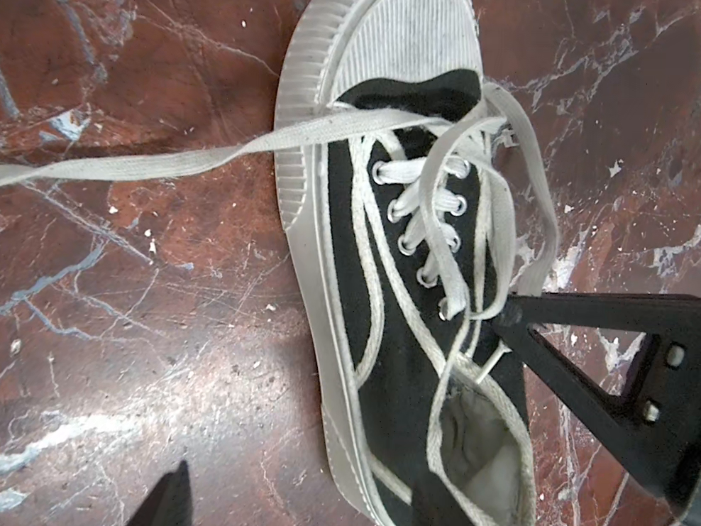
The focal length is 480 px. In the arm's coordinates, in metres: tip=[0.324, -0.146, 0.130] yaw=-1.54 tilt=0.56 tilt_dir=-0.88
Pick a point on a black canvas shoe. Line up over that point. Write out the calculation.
Black canvas shoe: pixel (395, 203)
Where the gripper would land: (167, 319)
Gap right in the image ≈ 0.082 m
Gap up in the image ≈ 0.045 m
Image right, in the arm's axes = (cos(yaw), sin(yaw)) = (cos(-1.54), sin(-1.54)) = (0.031, -1.000)
Image up, in the arm's axes = (-sin(yaw), cos(yaw)) = (1.000, 0.031)
Move = gap right × image right + gap up × image up = 0.082 × (0.031, -1.000) + 0.045 × (1.000, 0.031) = (0.048, -0.081) m
Goal = tip + move = (0.324, -0.146) + (0.048, -0.081) = (0.372, -0.227) m
Distance to move = √(0.048² + (-0.081)²) = 0.094 m
Already lined up (within 0.02 m)? 0.094 ≥ 0.02, so no
